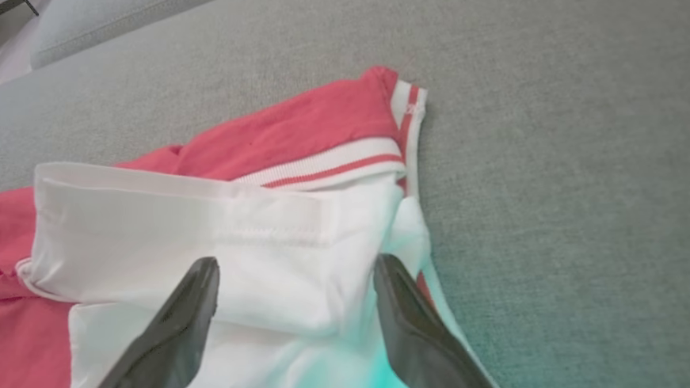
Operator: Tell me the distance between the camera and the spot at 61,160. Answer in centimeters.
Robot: Roughly 22.4 centimetres from the viewpoint.
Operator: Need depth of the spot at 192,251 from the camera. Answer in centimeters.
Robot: 13.7 centimetres or so.
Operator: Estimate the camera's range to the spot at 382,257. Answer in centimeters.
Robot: That's 10.3 centimetres.
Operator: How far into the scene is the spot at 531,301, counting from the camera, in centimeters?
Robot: 12.8 centimetres, roughly.
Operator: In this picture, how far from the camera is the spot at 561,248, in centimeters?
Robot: Roughly 13.6 centimetres from the viewpoint.
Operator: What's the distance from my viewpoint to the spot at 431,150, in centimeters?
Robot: 17.0 centimetres, roughly.
